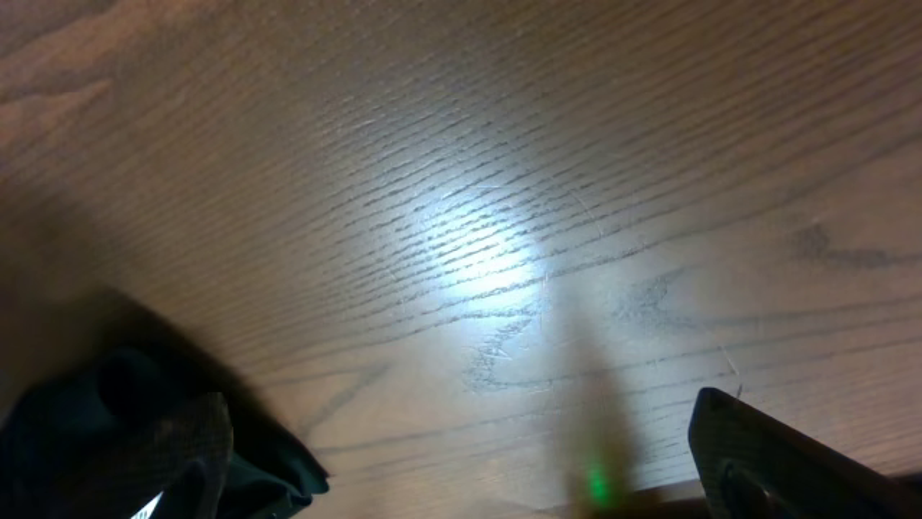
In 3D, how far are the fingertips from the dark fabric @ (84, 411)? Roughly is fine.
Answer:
My estimate: 11 inches.
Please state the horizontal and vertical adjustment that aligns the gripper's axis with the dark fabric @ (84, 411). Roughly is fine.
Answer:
You'd move 8 inches left and 5 inches down.
